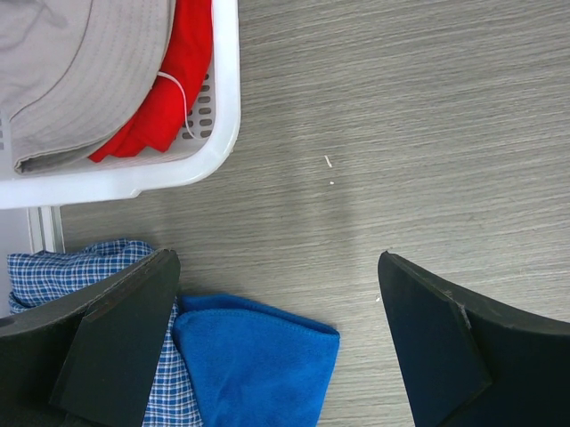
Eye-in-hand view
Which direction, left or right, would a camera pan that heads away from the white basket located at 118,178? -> Right
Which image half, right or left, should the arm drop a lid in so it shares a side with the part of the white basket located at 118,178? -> Left
